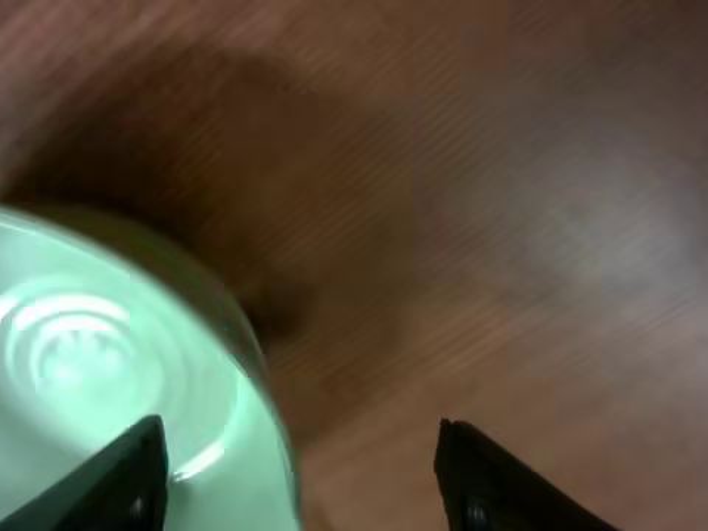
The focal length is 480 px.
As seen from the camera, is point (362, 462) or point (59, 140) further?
point (362, 462)

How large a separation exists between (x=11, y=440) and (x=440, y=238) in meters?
0.137

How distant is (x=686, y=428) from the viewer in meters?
0.157

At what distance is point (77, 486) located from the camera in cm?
6.1

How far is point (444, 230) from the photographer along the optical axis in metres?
0.126

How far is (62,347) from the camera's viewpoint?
0.125 m

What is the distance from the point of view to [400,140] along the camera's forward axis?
117 millimetres

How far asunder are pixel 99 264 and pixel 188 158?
3.6 cm

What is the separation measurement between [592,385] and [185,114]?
0.448ft

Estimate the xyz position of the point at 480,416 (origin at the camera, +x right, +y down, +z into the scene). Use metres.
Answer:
(0.038, 0.046, 0.147)

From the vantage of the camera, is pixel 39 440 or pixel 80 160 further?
pixel 39 440

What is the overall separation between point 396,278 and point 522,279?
1.36 inches

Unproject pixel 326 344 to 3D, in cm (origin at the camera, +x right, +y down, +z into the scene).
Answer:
(-0.8, 2.2, 13.4)

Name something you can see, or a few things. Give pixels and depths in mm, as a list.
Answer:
- green bowl (22, 354): 124 mm

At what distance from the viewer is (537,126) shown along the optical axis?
0.119 m

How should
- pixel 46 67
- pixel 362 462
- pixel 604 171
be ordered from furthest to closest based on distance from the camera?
1. pixel 362 462
2. pixel 604 171
3. pixel 46 67

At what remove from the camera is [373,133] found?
0.379 ft

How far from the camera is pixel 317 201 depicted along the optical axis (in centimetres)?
12.0
